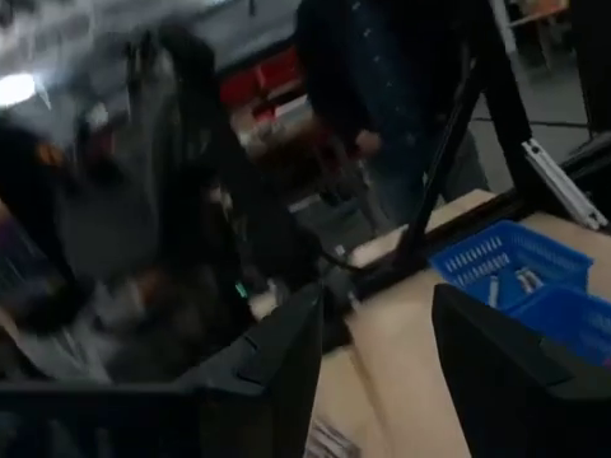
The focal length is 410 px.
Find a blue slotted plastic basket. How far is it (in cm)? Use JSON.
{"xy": [504, 248], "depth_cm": 51.3}
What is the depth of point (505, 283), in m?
0.494
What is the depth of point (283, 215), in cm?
54.9
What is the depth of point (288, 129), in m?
3.103
